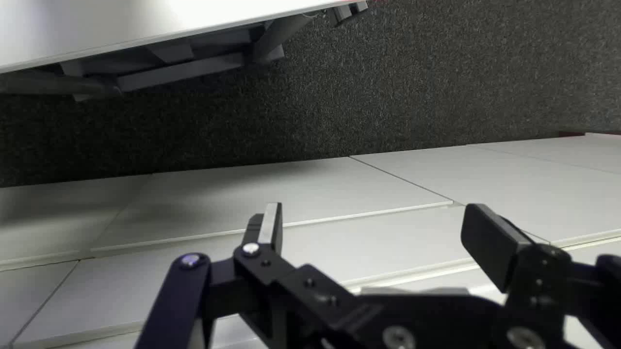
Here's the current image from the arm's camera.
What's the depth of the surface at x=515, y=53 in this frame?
137.7 centimetres
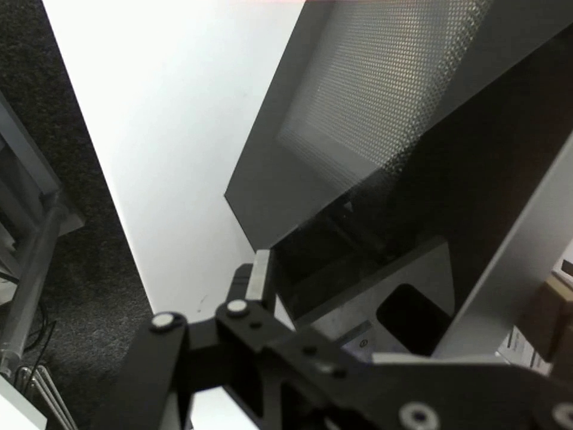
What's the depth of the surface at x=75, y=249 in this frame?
127.2 centimetres
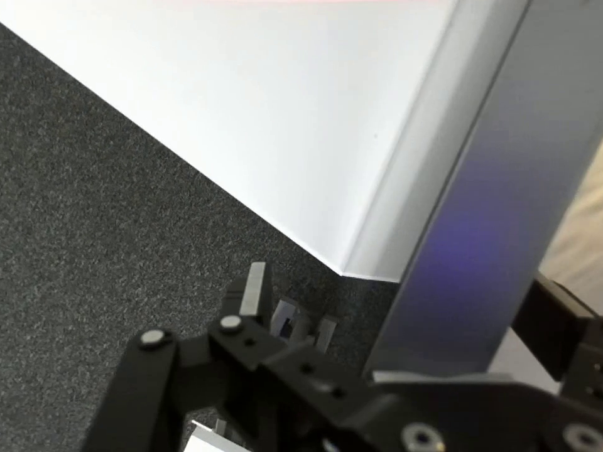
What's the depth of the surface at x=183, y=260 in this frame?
136.4 centimetres
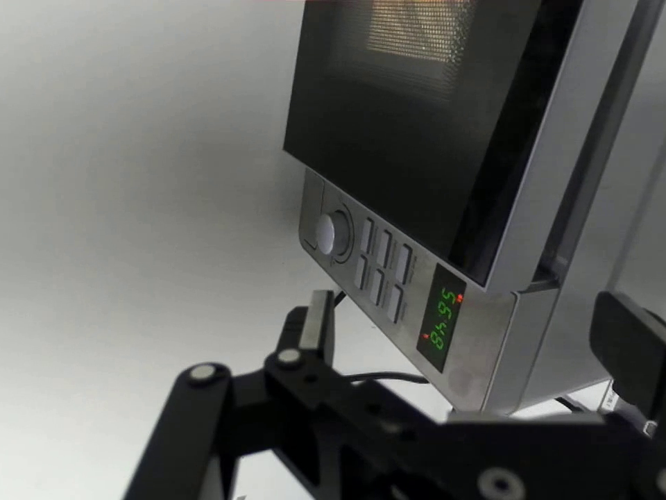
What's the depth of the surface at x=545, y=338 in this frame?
22.3 centimetres
